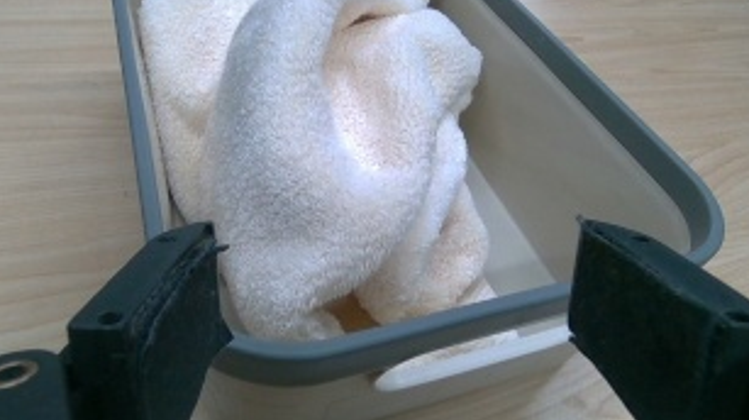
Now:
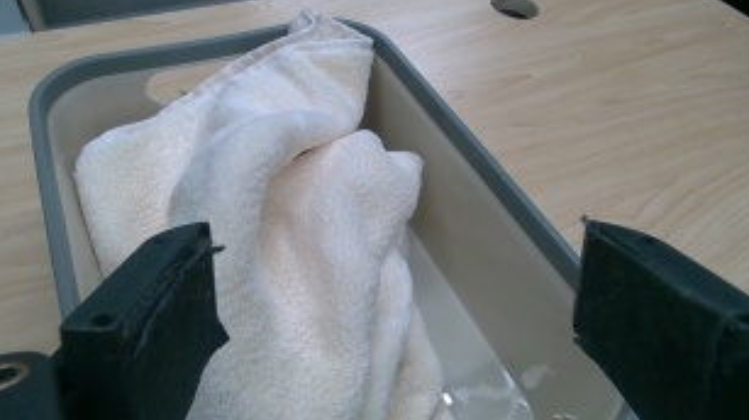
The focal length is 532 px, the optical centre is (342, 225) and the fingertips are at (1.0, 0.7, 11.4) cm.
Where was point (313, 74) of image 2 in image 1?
out of view
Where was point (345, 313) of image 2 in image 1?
[407, 133]
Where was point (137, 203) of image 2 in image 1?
[198, 45]
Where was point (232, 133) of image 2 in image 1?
out of view
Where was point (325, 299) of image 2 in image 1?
[387, 123]
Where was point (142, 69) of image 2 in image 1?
out of view
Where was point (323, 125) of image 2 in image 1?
out of view
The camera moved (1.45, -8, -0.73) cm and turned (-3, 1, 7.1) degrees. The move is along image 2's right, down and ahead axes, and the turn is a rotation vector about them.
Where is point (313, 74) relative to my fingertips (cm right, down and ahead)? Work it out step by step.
In image 1: out of view, so can't triangulate
Depth by eye ≈ 29.2 cm
Right of the camera = (x − centre x) × depth ÷ focal length = (313 − 342) × 29.2 ÷ 532 = -1.6 cm
Down from the camera = (y − centre y) × depth ÷ focal length = (74 − 225) × 29.2 ÷ 532 = -8.3 cm
Offset = (right, down, depth) − fingertips = (-1.6, -8.3, 29.2) − (1.0, 0.7, 11.4) = (-2.6, -9.0, 17.8) cm
Between the fingers? no
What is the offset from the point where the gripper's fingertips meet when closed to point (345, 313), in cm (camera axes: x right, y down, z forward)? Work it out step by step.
In image 1: (407, 133)
Lens distortion: small
Corrected for the turn = (407, 133) rotated by (3, -1, -7.1) degrees = (385, 97)
Parallax in y = 97 − 313 = -216 px
Pixels from centre = 97 − 225 = -128 px
Depth = (focal length × move down − pixels from centre × move ahead) ÷ parallax = (532 × (-8) − (-128) × (-0.73)) ÷ (-216) = (-4256 − 93.44) ÷ (-216) = -4349.44 ÷ (-216) = 20.1 cm
Right of the camera = (x − centre x) × depth ÷ focal length = (345 − 342) × 20.1 ÷ 532 = 0.1 cm
Down from the camera = (y − centre y) × depth ÷ focal length = (313 − 225) × 20.1 ÷ 532 = 3.3 cm
Offset = (right, down, depth) − fingertips = (0.1, 3.3, 20.1) − (1.0, 0.7, 11.4) = (-0.9, 2.6, 8.7) cm
Between the fingers? no
